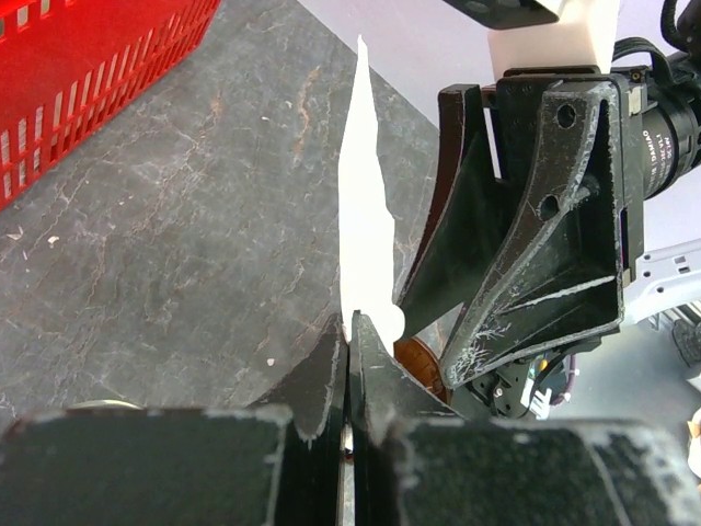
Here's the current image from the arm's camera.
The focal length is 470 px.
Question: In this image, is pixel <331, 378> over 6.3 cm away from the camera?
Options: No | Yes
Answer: Yes

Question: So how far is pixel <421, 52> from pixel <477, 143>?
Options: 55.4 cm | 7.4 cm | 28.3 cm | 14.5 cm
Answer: 55.4 cm

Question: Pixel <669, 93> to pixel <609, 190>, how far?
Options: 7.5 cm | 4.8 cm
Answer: 7.5 cm

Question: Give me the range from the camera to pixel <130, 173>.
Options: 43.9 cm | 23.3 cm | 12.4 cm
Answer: 43.9 cm

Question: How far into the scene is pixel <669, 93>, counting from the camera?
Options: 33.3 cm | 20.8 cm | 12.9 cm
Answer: 20.8 cm

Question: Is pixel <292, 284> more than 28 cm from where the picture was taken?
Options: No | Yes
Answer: Yes

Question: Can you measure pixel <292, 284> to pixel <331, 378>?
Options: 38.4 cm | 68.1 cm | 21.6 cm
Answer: 38.4 cm

